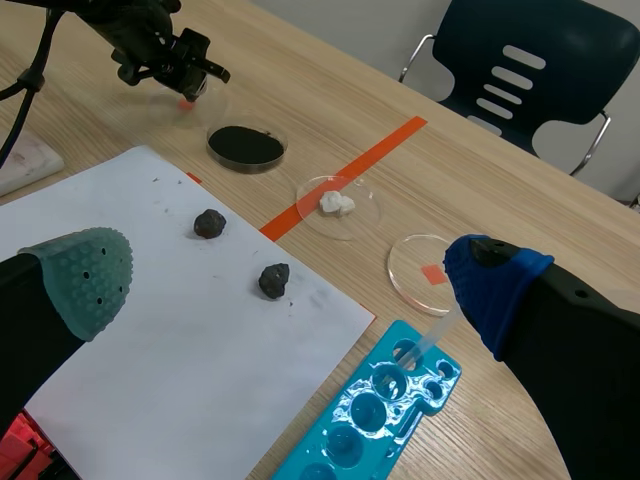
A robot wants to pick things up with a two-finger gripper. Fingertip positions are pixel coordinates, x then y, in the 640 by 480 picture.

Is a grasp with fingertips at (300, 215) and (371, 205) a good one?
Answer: Yes

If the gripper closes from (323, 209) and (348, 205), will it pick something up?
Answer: No

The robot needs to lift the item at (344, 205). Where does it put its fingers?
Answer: [[312, 208], [359, 206]]

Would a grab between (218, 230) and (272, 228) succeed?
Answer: No

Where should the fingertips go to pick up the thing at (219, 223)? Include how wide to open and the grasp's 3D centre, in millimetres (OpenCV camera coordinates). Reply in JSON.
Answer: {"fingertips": [[182, 229], [238, 225]], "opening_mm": 49, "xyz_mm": [-104, -9, 351]}

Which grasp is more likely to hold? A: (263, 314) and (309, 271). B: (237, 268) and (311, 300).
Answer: B

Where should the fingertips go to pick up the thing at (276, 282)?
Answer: [[251, 273], [298, 290]]

